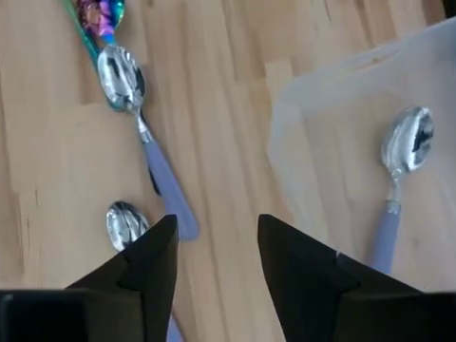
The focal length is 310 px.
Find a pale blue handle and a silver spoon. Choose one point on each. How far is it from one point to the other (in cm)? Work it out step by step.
Pale blue handle: pixel (173, 198), depth ≈ 24.7 cm
Silver spoon: pixel (408, 142), depth ≈ 22.6 cm
Difference in the image plane ≈ 18.1 cm
Depth difference = 24.7 − 22.6 = 2.1 cm
Straight-line distance = √(difference in the image plane² + depth difference²) = √(18.1² + 2.1²) = 18.2 cm
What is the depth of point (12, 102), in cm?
26.9
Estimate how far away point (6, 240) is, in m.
0.260
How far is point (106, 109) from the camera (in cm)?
26.4
